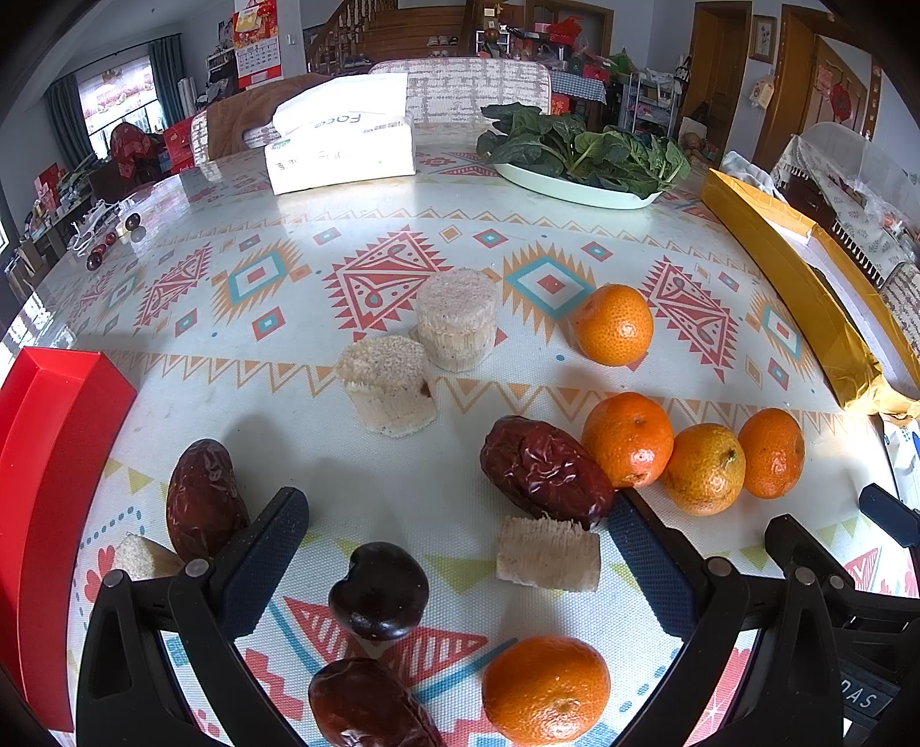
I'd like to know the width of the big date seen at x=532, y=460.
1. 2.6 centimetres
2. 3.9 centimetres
1.

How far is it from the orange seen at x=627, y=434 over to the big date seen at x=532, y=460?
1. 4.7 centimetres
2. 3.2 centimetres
2.

